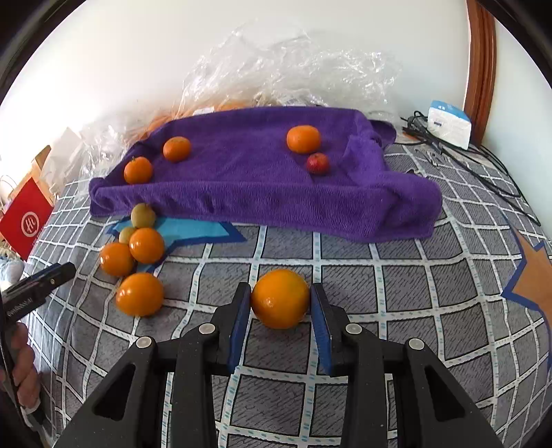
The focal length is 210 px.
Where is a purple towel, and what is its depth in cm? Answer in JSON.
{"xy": [240, 173], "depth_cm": 22.0}
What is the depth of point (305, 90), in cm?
29.8
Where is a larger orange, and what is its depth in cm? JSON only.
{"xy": [146, 244], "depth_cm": 14.8}
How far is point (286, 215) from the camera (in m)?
0.16
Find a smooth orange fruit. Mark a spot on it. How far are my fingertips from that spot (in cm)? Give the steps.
Where the fingertips would meet: at (281, 293), depth ≈ 12.9 cm
Smooth orange fruit: at (280, 296), depth ≈ 10.1 cm
Ahead = object depth - fingertip depth = 10.1 - 12.9 = -2.8 cm
Right of the fingertips ≈ -0.1 cm
Down from the fingertips ≈ -0.7 cm
Total distance = sqrt(ahead^2 + right^2 + down^2) = sqrt((-2.8)^2 + (-0.1)^2 + (-0.7)^2) = 2.9 cm
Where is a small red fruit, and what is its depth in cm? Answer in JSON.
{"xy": [317, 162], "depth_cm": 19.6}
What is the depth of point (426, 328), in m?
0.10
